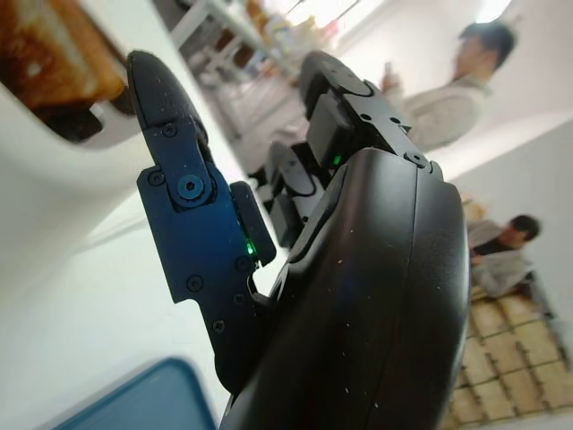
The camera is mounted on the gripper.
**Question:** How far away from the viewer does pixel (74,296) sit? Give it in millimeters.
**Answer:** Roughly 232mm from the viewpoint.

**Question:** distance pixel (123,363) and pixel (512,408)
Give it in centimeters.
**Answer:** Estimated: 405.3cm.

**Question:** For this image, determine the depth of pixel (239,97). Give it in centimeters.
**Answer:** Approximately 218.3cm.

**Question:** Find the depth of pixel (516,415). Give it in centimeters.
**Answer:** Maybe 267.5cm.

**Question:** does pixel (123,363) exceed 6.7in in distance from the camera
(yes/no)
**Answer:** yes

